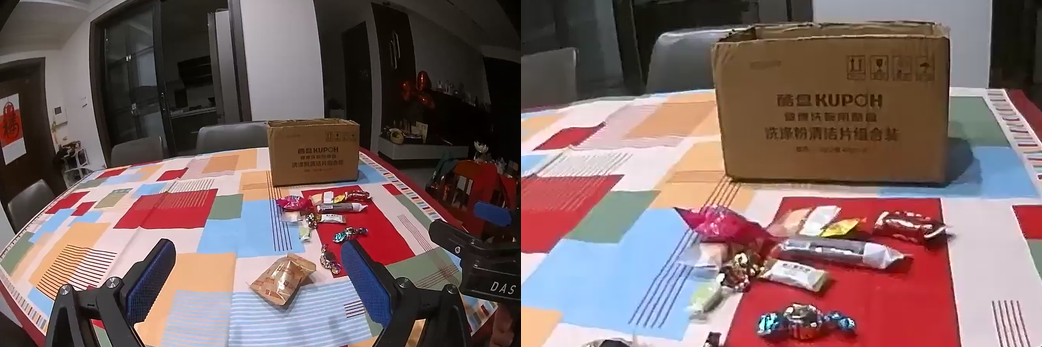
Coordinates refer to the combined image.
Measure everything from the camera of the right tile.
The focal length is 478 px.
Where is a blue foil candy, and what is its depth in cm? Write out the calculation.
Pixel: (805, 323)
Edge pixels: (756, 323), (854, 321)
Size in the image = √((854 - 756)² + (323 - 321)²) = 98 px
Actual size ≈ 6.5 cm
Depth = focal length · actual size / size in the image = 478 · 6.5 / 98 = 31.7 cm
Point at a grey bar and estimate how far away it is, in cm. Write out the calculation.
Pixel: (840, 250)
Edge pixels: (776, 245), (906, 259)
Size in the image = √((906 - 776)² + (259 - 245)²) = 131 px
Actual size ≈ 10.4 cm
Depth = focal length · actual size / size in the image = 478 · 10.4 / 131 = 37.9 cm
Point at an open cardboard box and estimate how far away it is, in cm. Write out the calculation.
Pixel: (833, 103)
Edge pixels: (716, 103), (949, 103)
Size in the image = 949 - 716 = 233 px
Actual size ≈ 22.8 cm
Depth = focal length · actual size / size in the image = 478 · 22.8 / 233 = 46.8 cm
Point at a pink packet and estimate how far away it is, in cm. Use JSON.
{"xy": [724, 227], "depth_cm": 37.6}
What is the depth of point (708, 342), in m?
0.284
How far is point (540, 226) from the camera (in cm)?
44.8
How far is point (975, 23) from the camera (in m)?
1.440
